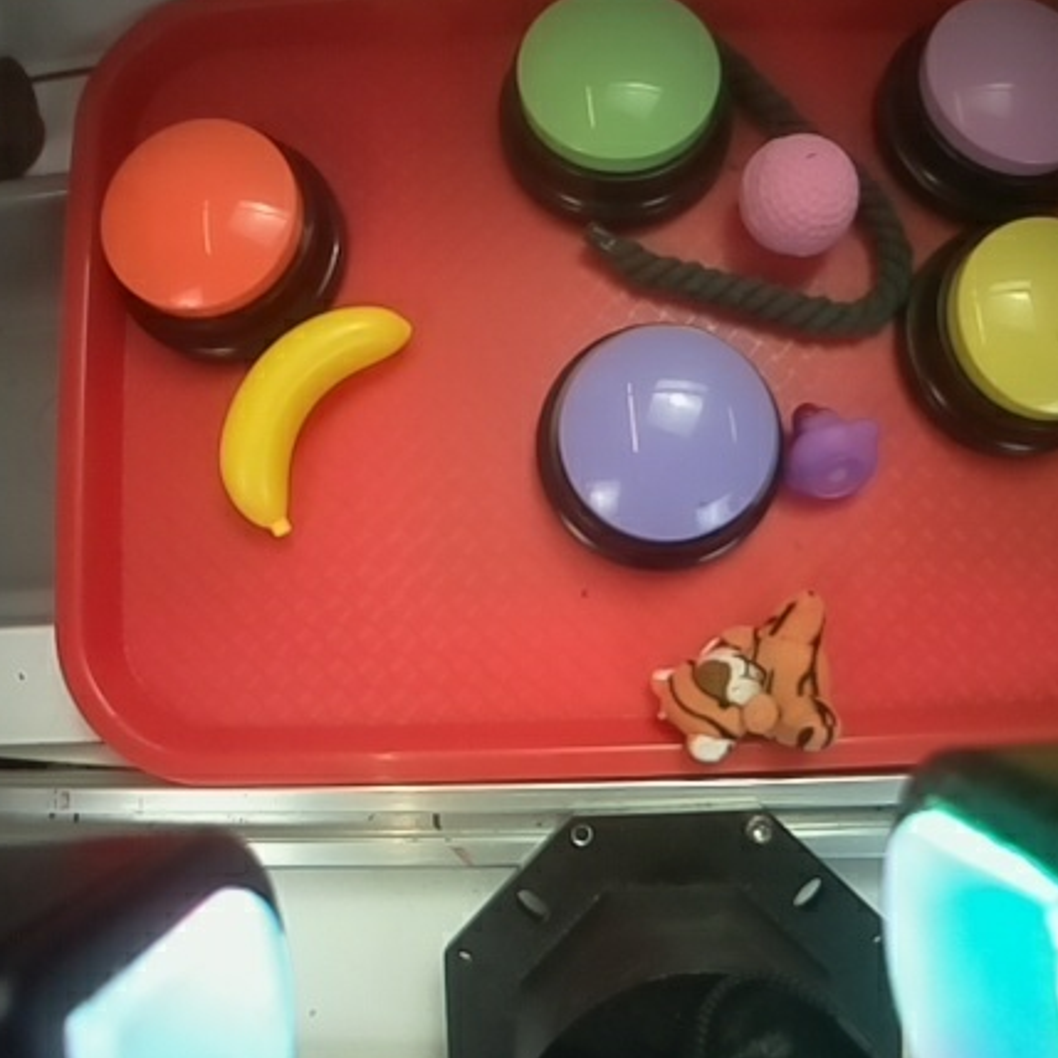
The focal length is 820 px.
Question: Before I do anything, I need to know how wide the small pink textured ball at 797,189 is.
Answer: ~4.0 centimeters

Question: Distance from the small pink textured ball at 797,189 to the mauve-topped dome button at 1012,90?
Answer: ~9.1 centimeters

